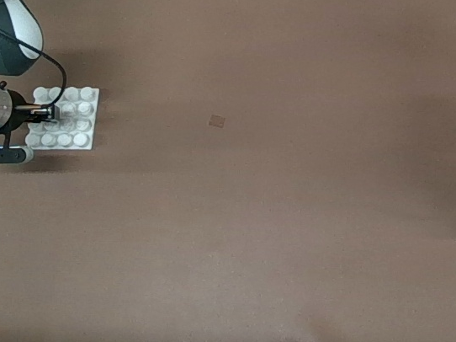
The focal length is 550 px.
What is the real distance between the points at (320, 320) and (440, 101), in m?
0.488
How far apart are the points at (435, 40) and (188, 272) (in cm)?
68.3
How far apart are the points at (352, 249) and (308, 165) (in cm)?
18.1
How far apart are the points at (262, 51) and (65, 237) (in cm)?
53.0
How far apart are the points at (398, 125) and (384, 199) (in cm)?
15.2
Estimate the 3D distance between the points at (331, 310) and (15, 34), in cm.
69.0
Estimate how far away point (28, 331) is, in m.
0.981
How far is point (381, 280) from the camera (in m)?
1.011
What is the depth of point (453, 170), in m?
1.078
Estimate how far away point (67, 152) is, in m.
1.087
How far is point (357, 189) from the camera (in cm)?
106.5
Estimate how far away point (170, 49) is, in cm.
116.2
